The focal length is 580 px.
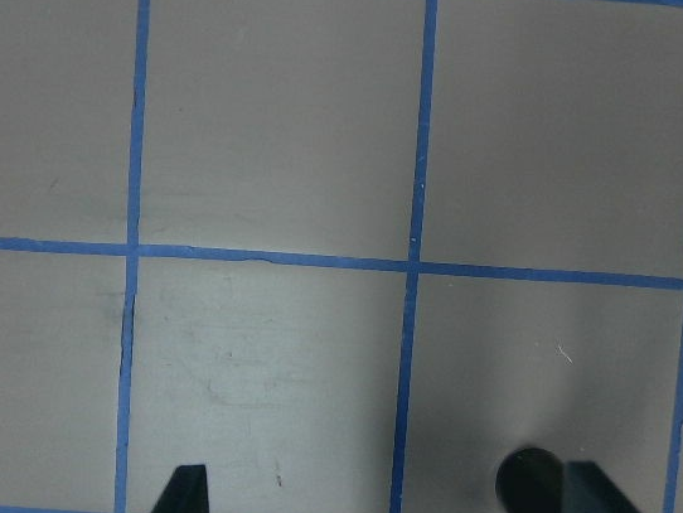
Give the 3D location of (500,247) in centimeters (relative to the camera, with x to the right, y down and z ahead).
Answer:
(13.6, -0.8, 50.0)

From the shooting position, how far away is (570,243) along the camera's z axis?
50.0 centimetres

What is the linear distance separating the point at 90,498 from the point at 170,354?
14.7cm

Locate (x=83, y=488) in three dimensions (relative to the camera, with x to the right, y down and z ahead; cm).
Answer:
(-22.6, 20.3, 50.5)

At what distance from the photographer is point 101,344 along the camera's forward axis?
50.1cm

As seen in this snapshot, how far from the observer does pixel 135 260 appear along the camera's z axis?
1.635ft

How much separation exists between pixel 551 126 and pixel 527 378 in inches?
8.53

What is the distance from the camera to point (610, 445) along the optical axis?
507 mm

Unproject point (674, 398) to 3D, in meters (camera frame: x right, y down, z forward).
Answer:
(0.290, 0.124, 0.505)

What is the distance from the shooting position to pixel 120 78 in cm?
49.3

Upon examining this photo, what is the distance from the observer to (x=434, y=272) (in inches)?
19.70

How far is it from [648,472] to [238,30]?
519 mm

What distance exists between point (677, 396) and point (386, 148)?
33.2cm

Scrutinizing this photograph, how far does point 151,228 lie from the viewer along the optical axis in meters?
0.498

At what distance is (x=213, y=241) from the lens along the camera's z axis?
0.498 meters

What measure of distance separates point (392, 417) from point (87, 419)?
0.869 feet

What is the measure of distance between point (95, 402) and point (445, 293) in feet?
1.043

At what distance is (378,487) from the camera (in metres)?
0.507
